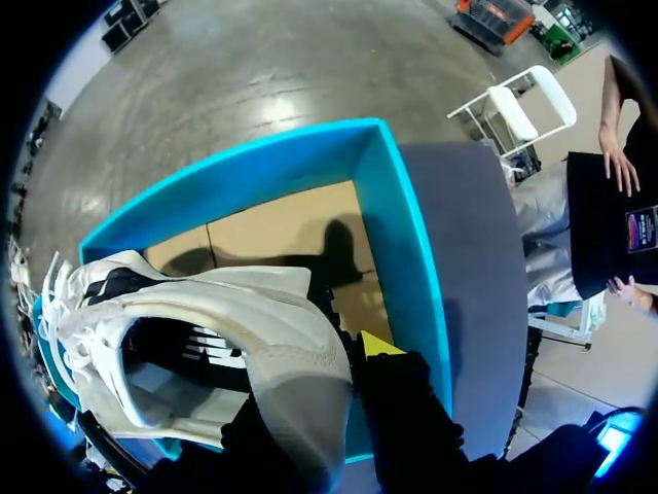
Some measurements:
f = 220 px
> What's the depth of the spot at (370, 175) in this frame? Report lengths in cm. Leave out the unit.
20.7
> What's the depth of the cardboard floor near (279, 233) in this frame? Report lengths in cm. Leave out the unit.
26.8
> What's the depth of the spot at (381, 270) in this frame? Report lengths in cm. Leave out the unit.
26.0
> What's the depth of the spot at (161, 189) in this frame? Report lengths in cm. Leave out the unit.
12.6
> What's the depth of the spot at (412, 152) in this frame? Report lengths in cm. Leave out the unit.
30.2
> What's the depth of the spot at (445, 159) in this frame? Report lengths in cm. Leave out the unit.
30.9
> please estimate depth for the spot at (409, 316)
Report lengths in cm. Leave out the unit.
20.6
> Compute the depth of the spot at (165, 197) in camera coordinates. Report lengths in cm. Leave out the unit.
14.0
